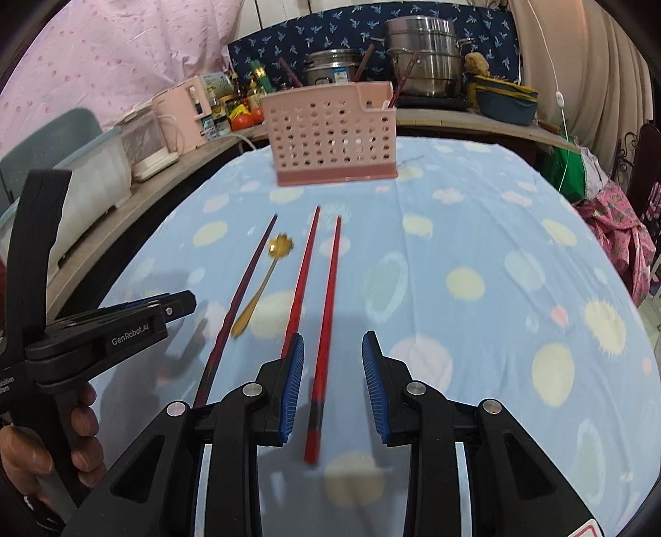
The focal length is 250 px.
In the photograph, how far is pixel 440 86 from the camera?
63.7 cm

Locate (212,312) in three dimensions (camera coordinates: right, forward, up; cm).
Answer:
(-10.8, 21.2, -3.1)

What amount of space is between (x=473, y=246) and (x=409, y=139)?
39.2cm

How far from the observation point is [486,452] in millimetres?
47

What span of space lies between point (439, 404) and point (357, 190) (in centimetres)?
30.1

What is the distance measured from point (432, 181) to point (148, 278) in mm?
403

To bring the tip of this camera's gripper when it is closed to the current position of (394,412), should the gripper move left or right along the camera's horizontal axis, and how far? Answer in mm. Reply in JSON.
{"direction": "right", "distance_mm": 18}

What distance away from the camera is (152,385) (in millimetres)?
163

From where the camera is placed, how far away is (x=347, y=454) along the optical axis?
0.395 ft

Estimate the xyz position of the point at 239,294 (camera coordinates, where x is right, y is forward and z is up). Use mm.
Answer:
(-84, 223, -15)

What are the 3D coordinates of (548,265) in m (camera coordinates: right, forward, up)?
(0.215, 0.187, 0.012)

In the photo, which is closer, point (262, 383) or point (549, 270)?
point (262, 383)

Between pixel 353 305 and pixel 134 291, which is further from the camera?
pixel 134 291

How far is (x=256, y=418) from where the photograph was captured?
6.7 cm

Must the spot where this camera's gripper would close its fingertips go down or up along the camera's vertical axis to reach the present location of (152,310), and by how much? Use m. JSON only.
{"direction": "up", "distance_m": 0.020}

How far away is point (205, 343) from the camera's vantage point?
18.8 cm

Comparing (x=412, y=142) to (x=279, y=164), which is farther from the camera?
(x=412, y=142)

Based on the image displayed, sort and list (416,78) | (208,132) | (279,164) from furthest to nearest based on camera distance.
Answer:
1. (208,132)
2. (416,78)
3. (279,164)

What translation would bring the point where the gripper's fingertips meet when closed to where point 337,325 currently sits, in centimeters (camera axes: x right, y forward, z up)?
(0.3, 5.6, 0.2)

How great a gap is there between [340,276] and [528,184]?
356 mm

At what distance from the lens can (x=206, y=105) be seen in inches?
23.60

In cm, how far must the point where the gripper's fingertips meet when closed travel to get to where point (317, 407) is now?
4.6

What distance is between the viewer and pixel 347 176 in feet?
1.154

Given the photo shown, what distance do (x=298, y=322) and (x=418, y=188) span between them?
24.1 cm

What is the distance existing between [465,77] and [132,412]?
1.282 metres

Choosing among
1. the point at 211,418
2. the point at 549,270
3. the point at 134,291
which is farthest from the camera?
the point at 134,291

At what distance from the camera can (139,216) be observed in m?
0.382
